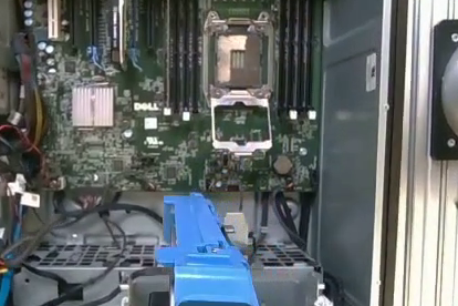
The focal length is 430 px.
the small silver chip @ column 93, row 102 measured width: 4.4 cm.
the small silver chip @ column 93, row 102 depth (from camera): 46.7 cm.
